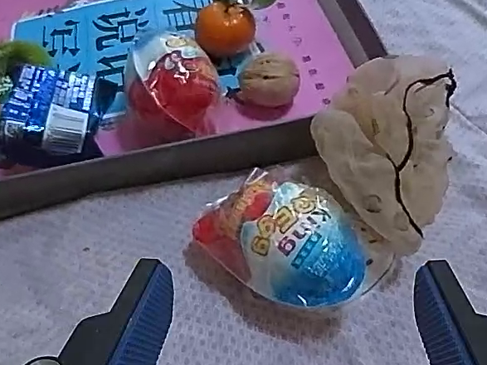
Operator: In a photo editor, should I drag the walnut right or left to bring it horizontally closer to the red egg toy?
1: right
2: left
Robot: 2
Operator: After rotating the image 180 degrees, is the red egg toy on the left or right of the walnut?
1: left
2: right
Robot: 2
